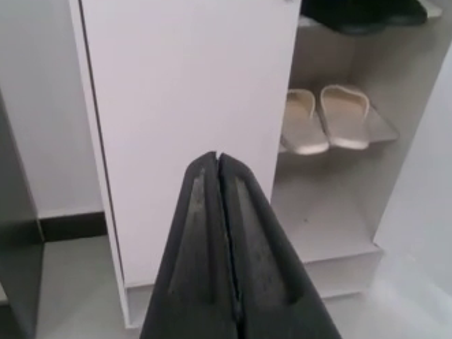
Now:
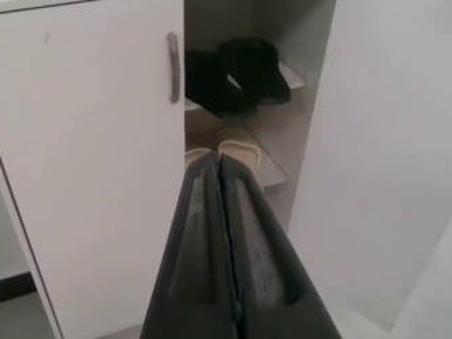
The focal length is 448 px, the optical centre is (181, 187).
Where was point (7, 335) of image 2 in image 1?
[66, 273]
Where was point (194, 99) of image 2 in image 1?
[311, 15]
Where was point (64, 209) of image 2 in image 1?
[154, 117]
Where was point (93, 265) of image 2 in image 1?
[173, 193]
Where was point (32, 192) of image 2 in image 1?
[123, 88]
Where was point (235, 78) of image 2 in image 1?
[359, 3]
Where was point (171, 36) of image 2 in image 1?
out of view
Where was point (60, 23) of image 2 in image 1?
out of view
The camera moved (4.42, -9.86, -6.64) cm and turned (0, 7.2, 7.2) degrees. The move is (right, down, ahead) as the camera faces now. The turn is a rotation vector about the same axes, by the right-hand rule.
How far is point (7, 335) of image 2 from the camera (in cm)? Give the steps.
Match in image 1: (66, 273)
Lens distortion: small
Corrected for the turn = (66, 273) rotated by (0, -7.2, -7.2) degrees = (16, 294)
Shift in y = 294 − 335 = -41 px
Pixels from centre = 294 − 187 = 107 px
Depth = (focal length × move down − pixels from centre × move ahead) ÷ shift = (448 × (-9.86) − 107 × (-6.64)) ÷ (-41) = (-4417.28 − (-710.48)) ÷ (-41) = -3706.8 ÷ (-41) = 90.4 cm
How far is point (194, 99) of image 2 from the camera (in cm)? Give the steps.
Match in image 1: (311, 15)
Lens distortion: small
Corrected for the turn = (311, 15) rotated by (0, -7.2, -7.2) degrees = (230, 8)
Shift in y = 8 − 99 = -91 px
Pixels from centre = 8 − 187 = -179 px
Depth = (focal length × move down − pixels from centre × move ahead) ÷ shift = (448 × (-9.86) − (-179) × (-6.64)) ÷ (-91) = (-4417.28 − 1188.56) ÷ (-91) = -5605.84 ÷ (-91) = 61.6 cm
